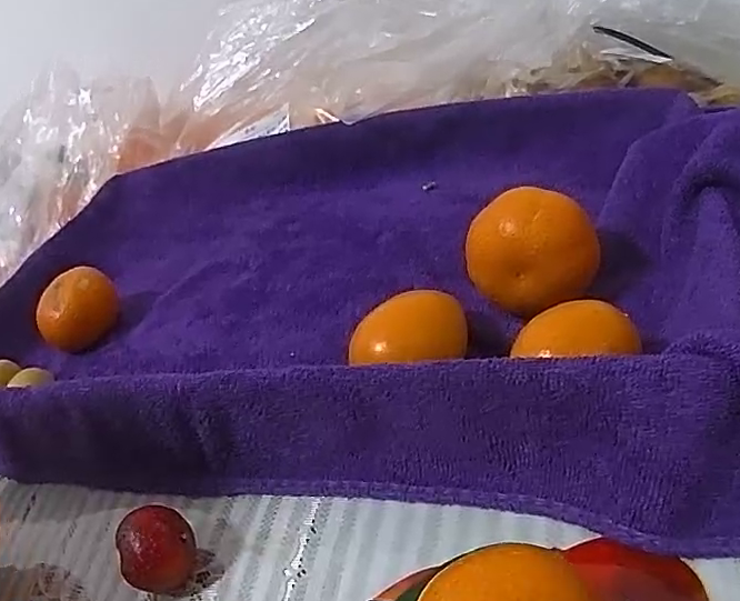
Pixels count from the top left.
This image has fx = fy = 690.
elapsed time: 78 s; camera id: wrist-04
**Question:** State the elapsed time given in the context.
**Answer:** The elapsed time is 78 s.

**Question:** If you stretched a string from the small red fruit located at [156, 546] straight to pixel [577, 503], how long would it be (centimeters)?
**Answer:** Approximately 10.9 cm

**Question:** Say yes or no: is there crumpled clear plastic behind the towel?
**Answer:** Yes, along the back.

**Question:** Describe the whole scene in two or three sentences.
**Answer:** Several orange fruits rest on a purple towel with a raised fold along its front, and a few pale green round items peek out at the left edge. A dark red round fruit sits in front of the towel on a light striped surface, with bright orange and red shapes at the bottom edge. Crumpled clear plastic lies behind the towel.

**Question:** Guess how far pixel [411, 524] is from the lens. Give it in centimeters.
**Answer:** Approximately 16.8 cm

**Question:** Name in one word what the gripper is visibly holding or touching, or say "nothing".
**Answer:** Nothing

